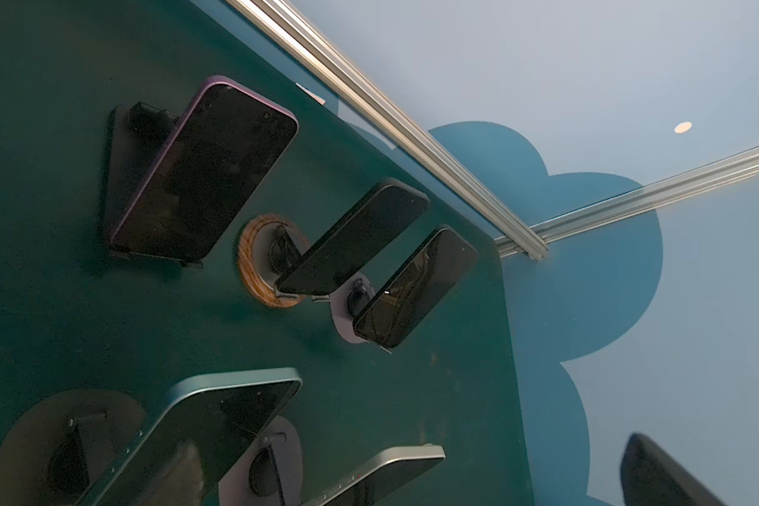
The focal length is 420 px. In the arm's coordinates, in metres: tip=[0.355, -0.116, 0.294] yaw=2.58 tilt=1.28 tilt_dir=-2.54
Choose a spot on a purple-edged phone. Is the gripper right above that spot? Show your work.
Purple-edged phone: pixel (231, 134)
Spot straight below the gripper: (6, 503)
Error right in the image ~ 0.005 m
Error up in the image ~ 0.190 m
Image right, in the arm's axes = (cos(yaw), sin(yaw)) = (cos(2.58), sin(2.58)) = (-0.846, 0.533)
Image up, in the arm's axes = (-sin(yaw), cos(yaw)) = (-0.533, -0.846)
Move = error right * image right + error up * image up = 0.005 * (-0.846, 0.533) + 0.190 * (-0.533, -0.846) = (-0.106, -0.158) m
Target = tip + move = (0.355, -0.116) + (-0.106, -0.158) = (0.249, -0.274) m
Distance to move = sqrt((-0.106)**2 + (-0.158)**2) = 0.190 m
Lined up (within 0.02 m)? 0.190 >= 0.02, so no
